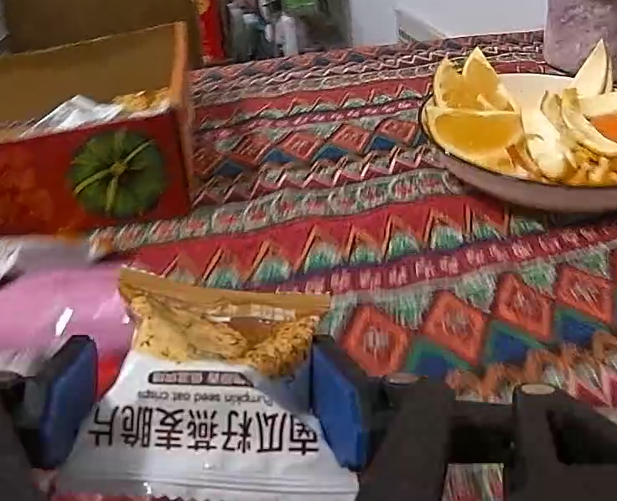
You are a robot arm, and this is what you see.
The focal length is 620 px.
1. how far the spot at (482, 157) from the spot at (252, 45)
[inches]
approximately 81.7 inches
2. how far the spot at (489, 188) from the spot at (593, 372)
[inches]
approximately 4.9 inches
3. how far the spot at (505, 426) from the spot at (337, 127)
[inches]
approximately 14.9 inches
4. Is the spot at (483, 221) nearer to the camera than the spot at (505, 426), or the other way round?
the spot at (505, 426)
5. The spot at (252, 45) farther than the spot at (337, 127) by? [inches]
approximately 71.6 inches
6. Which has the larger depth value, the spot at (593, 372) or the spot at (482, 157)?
the spot at (482, 157)
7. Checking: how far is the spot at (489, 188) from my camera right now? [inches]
approximately 12.8 inches
